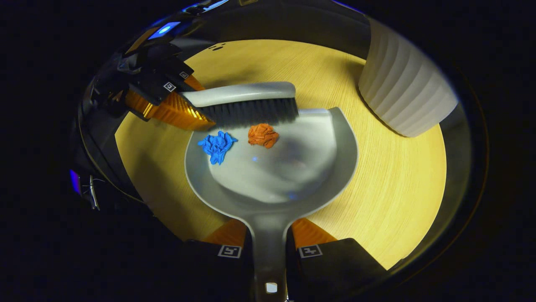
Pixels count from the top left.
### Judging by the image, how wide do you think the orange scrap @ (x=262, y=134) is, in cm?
3.8 centimetres.

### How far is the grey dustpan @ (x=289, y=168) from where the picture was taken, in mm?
152 millimetres.

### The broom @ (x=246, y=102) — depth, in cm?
14.2 centimetres.

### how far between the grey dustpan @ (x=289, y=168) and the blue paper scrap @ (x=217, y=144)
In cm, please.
9.7 centimetres.

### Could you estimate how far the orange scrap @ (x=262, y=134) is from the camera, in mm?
163 millimetres.

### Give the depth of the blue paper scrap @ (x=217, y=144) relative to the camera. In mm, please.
166 millimetres.

